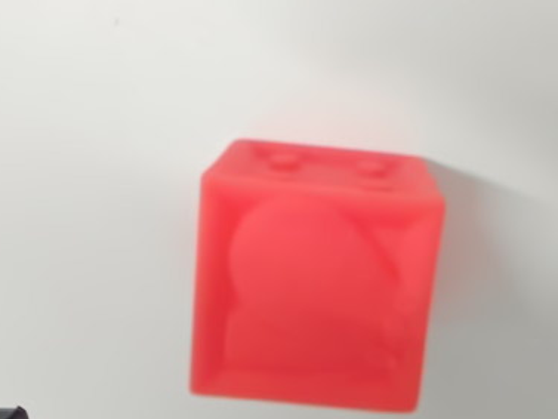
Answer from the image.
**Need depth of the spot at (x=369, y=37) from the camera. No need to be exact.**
8 in

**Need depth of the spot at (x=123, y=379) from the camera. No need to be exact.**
9 in

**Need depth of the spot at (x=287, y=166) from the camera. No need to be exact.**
7 in

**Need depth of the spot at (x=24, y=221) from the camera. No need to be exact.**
9 in

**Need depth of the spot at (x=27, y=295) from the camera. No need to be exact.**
9 in

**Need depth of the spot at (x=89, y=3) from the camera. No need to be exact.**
8 in

